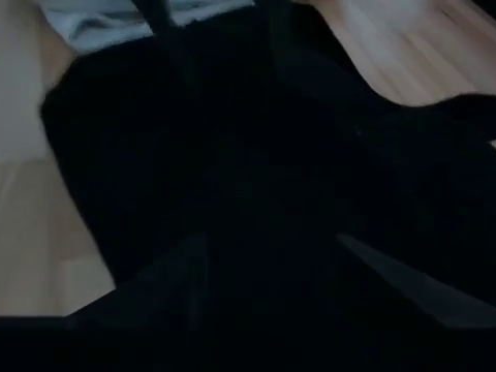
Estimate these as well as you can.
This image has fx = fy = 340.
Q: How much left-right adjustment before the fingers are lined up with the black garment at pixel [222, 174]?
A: left: 0.8 inches
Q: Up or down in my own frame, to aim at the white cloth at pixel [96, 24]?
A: up
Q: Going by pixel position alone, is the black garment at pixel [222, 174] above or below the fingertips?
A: above
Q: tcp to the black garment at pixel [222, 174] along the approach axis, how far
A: 4.7 inches
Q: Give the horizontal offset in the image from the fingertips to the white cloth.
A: left: 5.1 inches
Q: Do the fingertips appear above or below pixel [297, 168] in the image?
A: below
